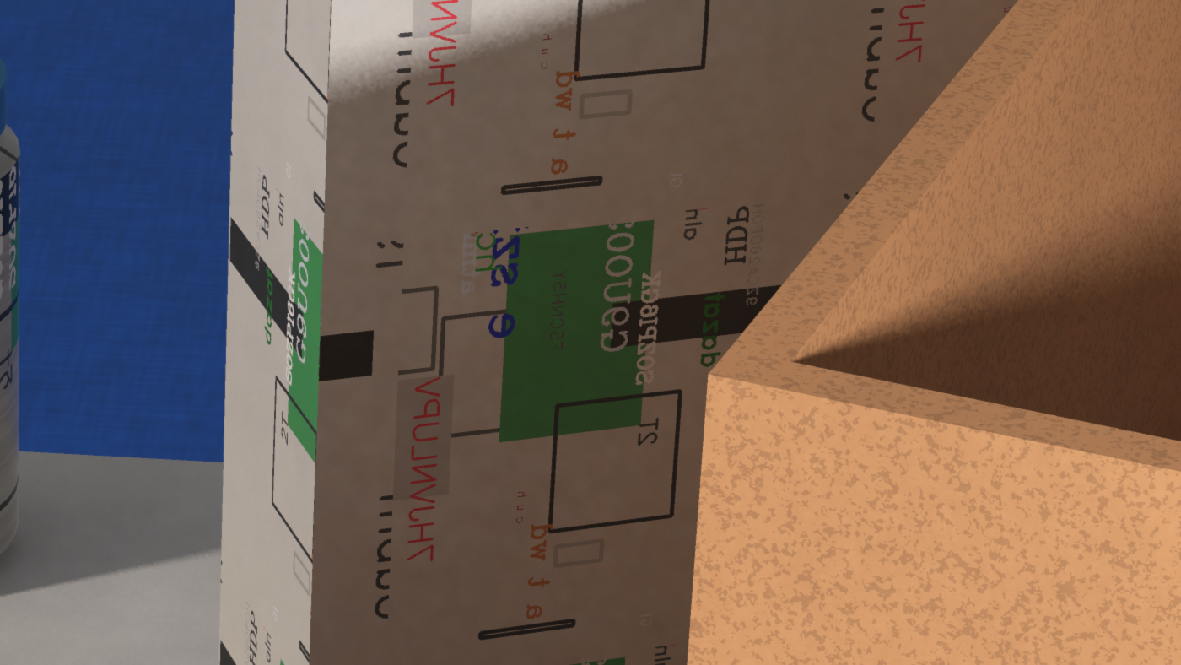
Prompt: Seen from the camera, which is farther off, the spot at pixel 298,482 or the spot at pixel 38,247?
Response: the spot at pixel 38,247

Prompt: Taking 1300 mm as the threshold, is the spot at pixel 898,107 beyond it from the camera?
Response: no

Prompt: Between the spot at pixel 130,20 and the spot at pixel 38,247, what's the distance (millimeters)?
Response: 385 mm

